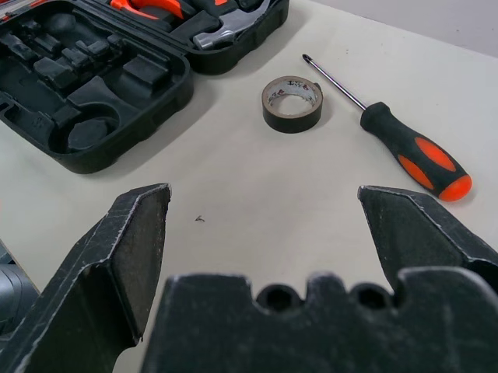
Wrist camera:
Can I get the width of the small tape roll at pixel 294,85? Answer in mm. 46 mm
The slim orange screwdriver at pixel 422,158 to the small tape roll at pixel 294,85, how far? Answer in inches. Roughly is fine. 4 in
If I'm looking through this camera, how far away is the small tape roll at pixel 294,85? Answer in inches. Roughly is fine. 10 in
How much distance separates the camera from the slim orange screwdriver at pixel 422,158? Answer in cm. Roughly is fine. 20 cm
